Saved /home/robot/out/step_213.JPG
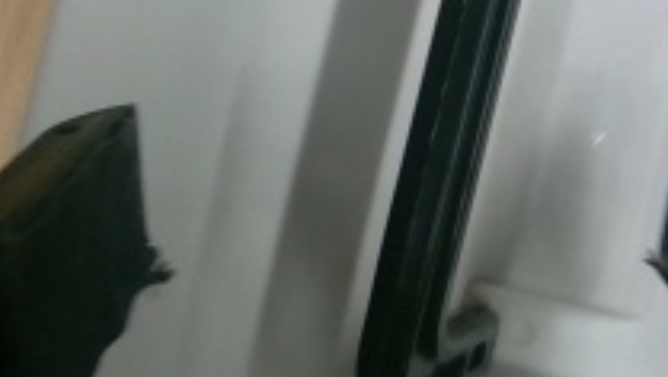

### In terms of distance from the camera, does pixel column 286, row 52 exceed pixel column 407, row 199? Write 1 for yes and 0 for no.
1

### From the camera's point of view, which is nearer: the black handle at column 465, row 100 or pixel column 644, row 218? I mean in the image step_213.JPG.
The black handle at column 465, row 100.

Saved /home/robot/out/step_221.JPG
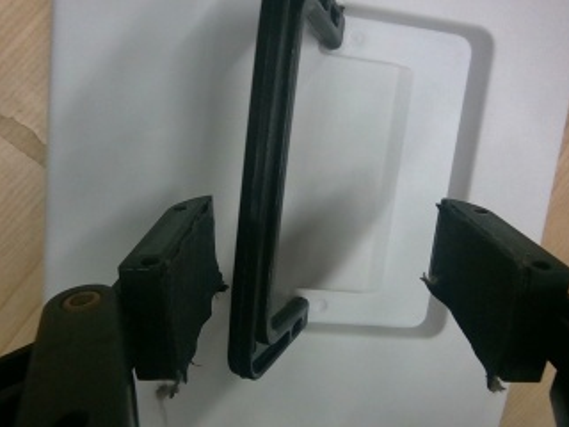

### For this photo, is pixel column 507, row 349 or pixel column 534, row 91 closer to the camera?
Pixel column 507, row 349.

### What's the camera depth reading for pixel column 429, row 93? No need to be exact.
Approximately 0.14 m.

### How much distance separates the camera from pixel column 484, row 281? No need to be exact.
Approximately 0.08 m.

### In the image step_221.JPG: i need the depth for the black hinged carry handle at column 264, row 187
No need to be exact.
Approximately 0.09 m.

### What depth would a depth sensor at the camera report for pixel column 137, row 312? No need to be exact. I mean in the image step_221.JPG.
Approximately 0.07 m.

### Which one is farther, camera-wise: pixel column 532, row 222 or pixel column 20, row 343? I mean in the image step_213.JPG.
Pixel column 532, row 222.

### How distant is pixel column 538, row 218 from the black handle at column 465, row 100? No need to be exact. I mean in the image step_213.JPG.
Approximately 0.05 m.

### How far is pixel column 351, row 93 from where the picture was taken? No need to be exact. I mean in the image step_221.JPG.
Approximately 0.13 m.

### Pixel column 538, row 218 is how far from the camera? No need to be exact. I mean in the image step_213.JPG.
Approximately 0.12 m.

